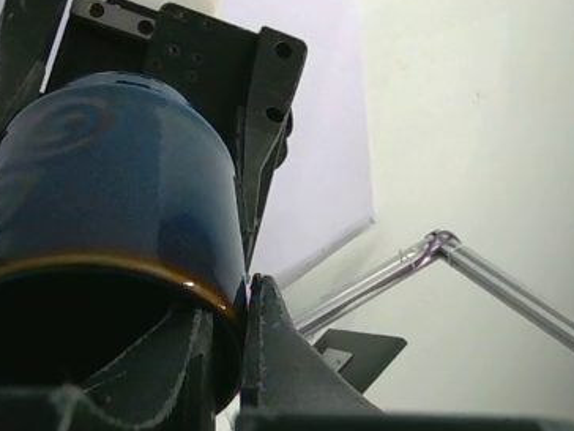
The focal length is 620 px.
Tell me how far into the scene the point at (8, 152) sits, measured from the camera. Give it in mm.
134 millimeters
What is the distance between the camera and the point at (324, 44)? Give it in mm.
833 millimeters
Tell me the distance from the camera to the point at (513, 362). Give it in mm.
1636 millimeters
Is it the case that the point at (243, 344) is closer to the camera than the point at (369, 32)?
yes
